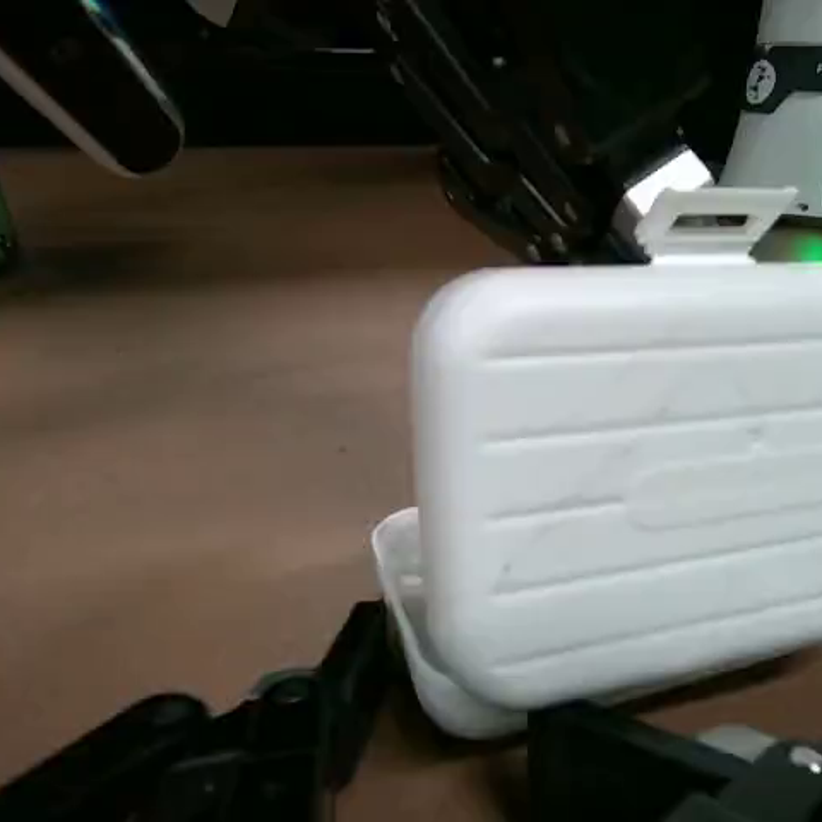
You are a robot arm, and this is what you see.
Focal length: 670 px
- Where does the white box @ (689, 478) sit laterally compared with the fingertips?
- 38mm to the right.
